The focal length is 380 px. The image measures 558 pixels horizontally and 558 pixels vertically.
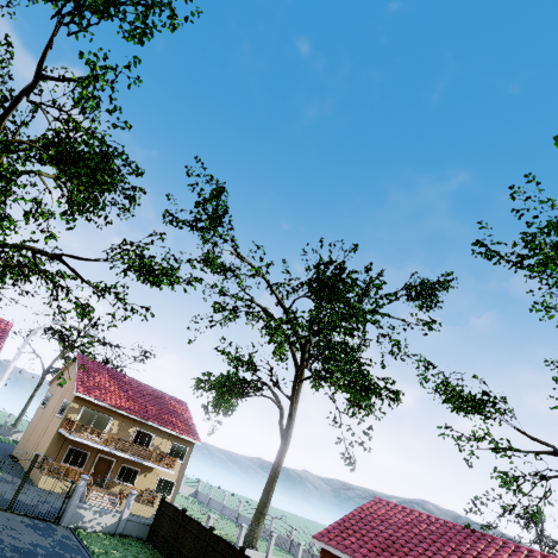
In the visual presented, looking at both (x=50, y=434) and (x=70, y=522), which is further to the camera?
(x=50, y=434)

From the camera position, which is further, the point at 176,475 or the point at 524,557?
the point at 176,475

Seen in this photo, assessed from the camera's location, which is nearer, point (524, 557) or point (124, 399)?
point (524, 557)

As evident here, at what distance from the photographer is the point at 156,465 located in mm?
32772

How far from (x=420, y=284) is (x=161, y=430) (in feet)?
103

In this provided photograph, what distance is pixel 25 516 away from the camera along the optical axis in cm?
2040

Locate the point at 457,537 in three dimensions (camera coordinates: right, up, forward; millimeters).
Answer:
(9349, -13710, 23024)

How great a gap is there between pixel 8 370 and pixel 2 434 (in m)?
38.2

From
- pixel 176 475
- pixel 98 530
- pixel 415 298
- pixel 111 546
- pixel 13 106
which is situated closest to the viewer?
pixel 13 106

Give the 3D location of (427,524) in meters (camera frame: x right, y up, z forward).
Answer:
(8.35, -14.01, 24.53)

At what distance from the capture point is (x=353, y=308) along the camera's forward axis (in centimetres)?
3735

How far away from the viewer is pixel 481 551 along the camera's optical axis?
21856 millimetres

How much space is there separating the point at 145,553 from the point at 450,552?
16.3 meters

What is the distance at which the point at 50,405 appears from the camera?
35.2 metres

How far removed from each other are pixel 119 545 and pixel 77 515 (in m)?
2.97

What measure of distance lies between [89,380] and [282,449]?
19798 millimetres

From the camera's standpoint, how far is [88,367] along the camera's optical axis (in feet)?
117

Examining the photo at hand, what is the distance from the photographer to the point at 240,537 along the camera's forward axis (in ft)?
96.2

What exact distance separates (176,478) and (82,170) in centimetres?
3308

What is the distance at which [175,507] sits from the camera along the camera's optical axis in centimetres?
2429

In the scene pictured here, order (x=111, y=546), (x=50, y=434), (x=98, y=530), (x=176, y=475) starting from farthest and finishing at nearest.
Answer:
(x=176, y=475)
(x=50, y=434)
(x=98, y=530)
(x=111, y=546)

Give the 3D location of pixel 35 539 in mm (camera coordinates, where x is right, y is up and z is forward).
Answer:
(-11604, -12167, 17883)

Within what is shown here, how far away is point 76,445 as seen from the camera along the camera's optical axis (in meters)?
31.3
